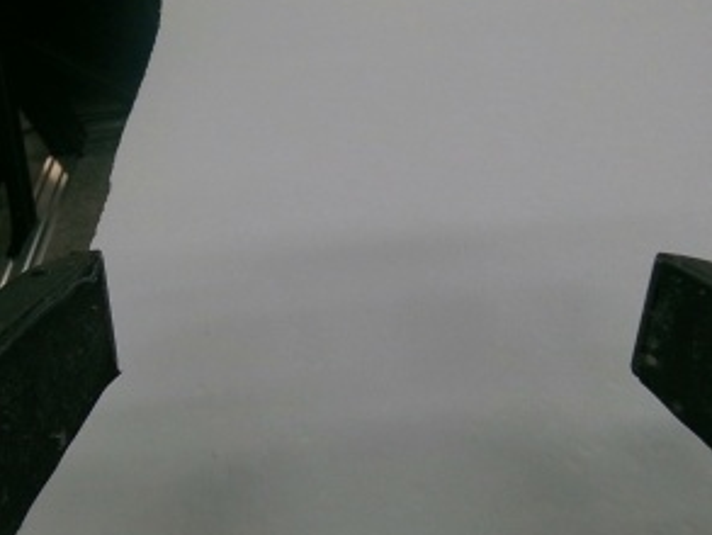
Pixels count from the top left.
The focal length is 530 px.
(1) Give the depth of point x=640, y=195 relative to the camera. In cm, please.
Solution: 16.7 centimetres
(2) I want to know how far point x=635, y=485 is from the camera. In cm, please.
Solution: 11.7 centimetres
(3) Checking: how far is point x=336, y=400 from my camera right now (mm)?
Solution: 135 millimetres
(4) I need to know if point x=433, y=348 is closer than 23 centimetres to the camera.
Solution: yes
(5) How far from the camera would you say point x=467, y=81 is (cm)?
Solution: 21.4 centimetres
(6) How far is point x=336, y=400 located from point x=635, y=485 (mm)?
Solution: 68 millimetres
